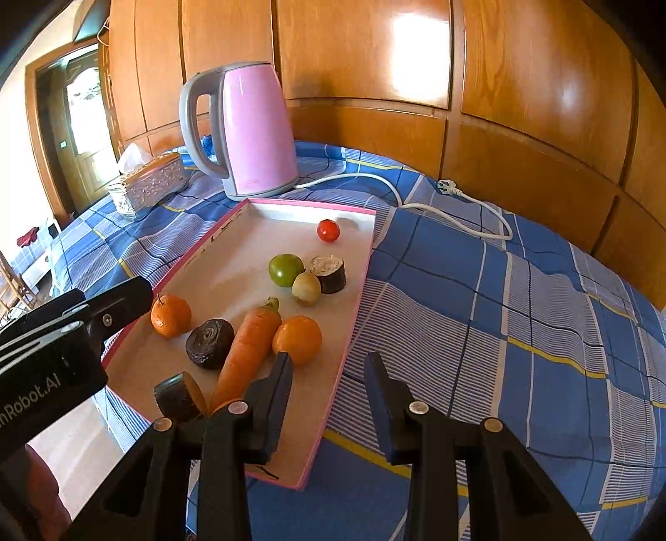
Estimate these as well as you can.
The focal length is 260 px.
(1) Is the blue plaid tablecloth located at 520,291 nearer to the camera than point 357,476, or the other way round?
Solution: Point 357,476.
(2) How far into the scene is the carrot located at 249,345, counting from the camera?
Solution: 17.2 centimetres.
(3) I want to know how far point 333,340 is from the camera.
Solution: 20.6 centimetres.
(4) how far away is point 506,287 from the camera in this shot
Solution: 25.4 centimetres.
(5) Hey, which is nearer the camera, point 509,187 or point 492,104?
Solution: Point 492,104.
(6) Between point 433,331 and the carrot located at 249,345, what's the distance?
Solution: 15.7 centimetres.
